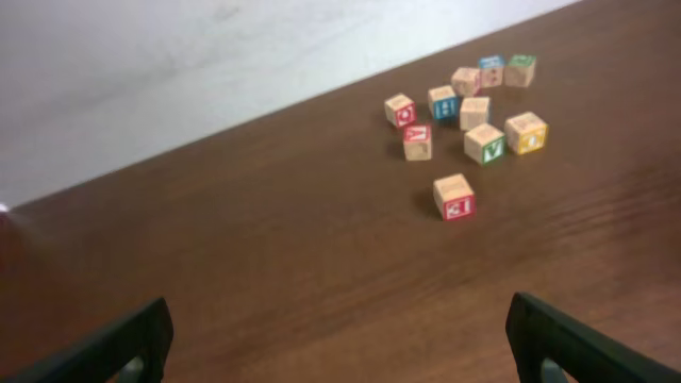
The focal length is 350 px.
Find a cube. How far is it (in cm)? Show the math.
Pixel: (452, 192)
Opposite edges: (448, 176), (460, 217)
Span in pixels = √((460 − 448)² + (217 − 176)²) = 43 px
Actual span ≈ 4.3 cm
Distance = focal length × actual span / span in pixels = 350 × 4.3 / 43 = 35.0 cm
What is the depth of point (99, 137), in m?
0.58
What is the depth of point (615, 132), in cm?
37.8
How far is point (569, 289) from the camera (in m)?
0.28
